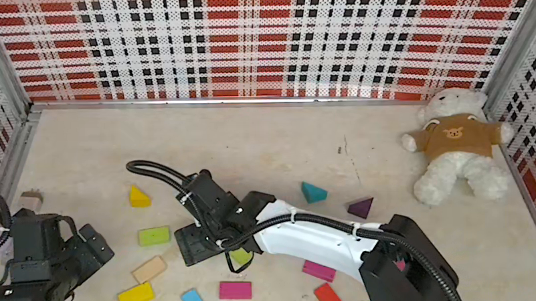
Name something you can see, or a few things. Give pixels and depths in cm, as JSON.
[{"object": "yellow rectangular block", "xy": [136, 295], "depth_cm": 91.4}, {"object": "natural wood rectangular block", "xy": [150, 269], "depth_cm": 94.7}, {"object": "magenta block", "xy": [227, 290], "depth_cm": 91.9}, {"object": "teal triangle block", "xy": [314, 194], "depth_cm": 104.7}]
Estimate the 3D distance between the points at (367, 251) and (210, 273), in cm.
45.9
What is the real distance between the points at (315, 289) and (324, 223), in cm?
35.8
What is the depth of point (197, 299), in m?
0.909
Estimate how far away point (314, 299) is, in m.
0.913
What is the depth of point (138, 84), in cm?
125.8
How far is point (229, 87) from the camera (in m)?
1.269
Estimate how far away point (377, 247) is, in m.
0.556
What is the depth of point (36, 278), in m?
0.630
